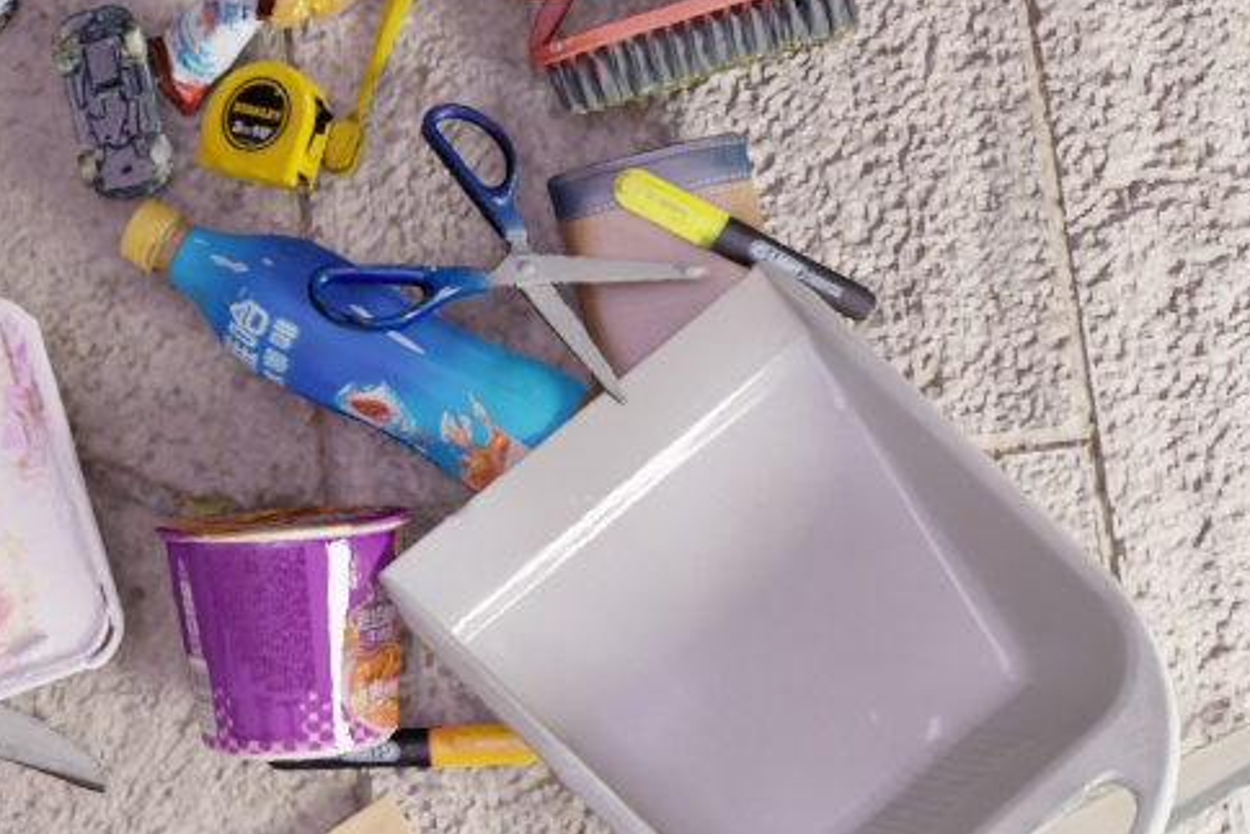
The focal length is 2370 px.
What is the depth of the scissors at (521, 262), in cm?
101.8
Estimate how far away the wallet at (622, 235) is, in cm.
104.4
